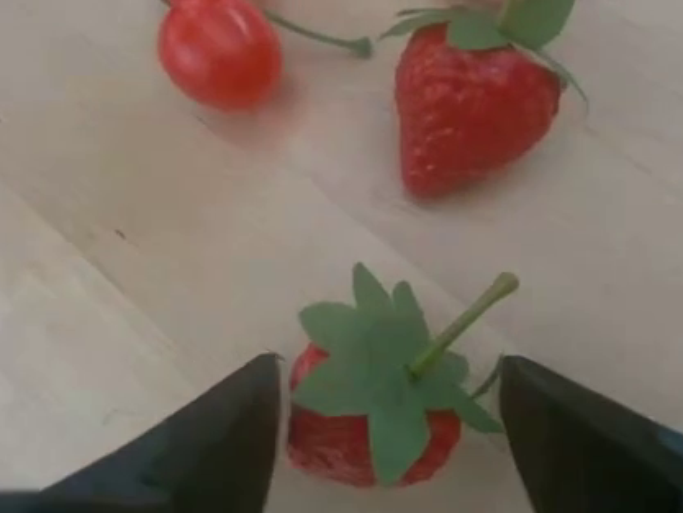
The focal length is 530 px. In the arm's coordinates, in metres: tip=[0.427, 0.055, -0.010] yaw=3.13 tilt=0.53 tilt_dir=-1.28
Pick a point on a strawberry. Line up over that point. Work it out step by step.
Strawberry: pixel (384, 407)
Where the gripper would land: (403, 381)
Gap right in the image ≈ -0.002 m
Gap up in the image ≈ -0.004 m
Image right, in the arm's axes = (cos(yaw), sin(yaw)) = (cos(3.13), sin(3.13)) = (-1.000, 0.012)
Image up, in the arm's axes = (-sin(yaw), cos(yaw)) = (-0.012, -1.000)
Move = gap right · image right + gap up · image up = -0.002 · (-1.000, 0.012) + (-0.004) · (-0.012, -1.000) = (0.002, 0.004) m
New position = tip + move = (0.427, 0.055) + (0.002, 0.004) = (0.429, 0.059) m
Length of the move = √(0.002² + 0.004²) = 0.004 m
Lined up to begin with (within 0.02 m)? 0.004 < 0.02, so yes
